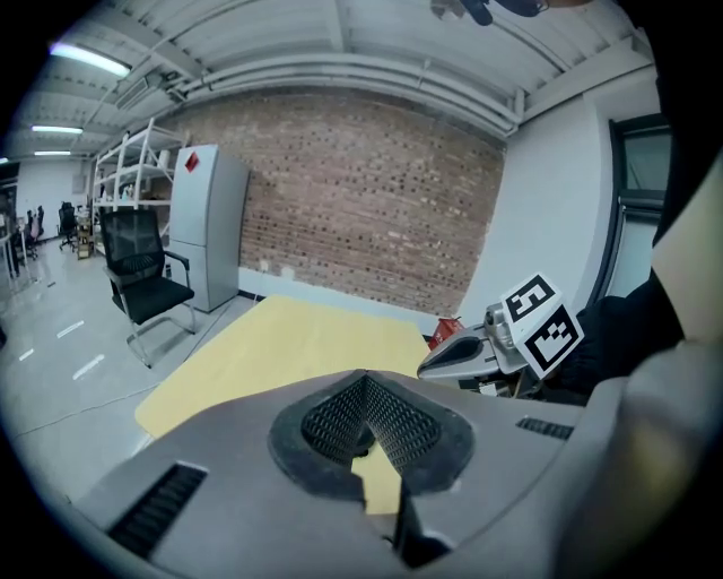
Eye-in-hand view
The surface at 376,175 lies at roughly 1.45 m from the camera.
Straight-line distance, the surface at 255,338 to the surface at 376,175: 1.65 m.
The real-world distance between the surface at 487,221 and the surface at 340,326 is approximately 1.92 m.
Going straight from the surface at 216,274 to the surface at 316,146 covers 1.57 m.
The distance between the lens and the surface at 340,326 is 0.54 m.
